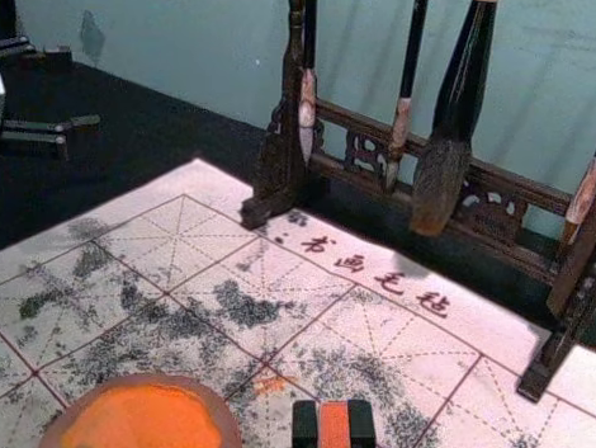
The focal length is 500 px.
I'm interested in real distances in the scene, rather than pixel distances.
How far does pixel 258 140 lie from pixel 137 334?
0.302 meters

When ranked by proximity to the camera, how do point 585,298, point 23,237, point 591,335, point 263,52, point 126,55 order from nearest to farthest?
1. point 585,298
2. point 591,335
3. point 23,237
4. point 263,52
5. point 126,55

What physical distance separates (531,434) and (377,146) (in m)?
0.210

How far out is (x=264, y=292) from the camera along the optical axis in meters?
0.365

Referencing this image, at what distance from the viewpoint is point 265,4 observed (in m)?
0.528

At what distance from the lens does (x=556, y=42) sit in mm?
371

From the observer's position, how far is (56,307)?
34.9 centimetres

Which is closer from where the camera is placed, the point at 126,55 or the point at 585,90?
the point at 585,90

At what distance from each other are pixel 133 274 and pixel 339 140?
25.1 cm

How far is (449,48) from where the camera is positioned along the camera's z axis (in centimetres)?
42.3

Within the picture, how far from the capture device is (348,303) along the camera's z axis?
352 millimetres

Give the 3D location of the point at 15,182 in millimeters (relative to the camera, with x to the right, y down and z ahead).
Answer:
(-273, -40, 488)

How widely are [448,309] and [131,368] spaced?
216 mm

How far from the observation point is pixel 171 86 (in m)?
0.678

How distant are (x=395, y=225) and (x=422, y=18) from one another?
187mm

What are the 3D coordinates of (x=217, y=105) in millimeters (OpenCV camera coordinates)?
(-101, -147, 637)

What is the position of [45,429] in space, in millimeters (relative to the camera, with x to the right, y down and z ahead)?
(-140, 114, 271)

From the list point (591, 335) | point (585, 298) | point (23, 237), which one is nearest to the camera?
point (585, 298)

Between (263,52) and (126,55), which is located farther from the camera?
(126,55)

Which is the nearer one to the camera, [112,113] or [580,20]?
[580,20]

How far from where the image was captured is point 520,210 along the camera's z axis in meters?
0.301

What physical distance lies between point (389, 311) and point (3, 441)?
9.63 inches

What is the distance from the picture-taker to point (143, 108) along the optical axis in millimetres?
646
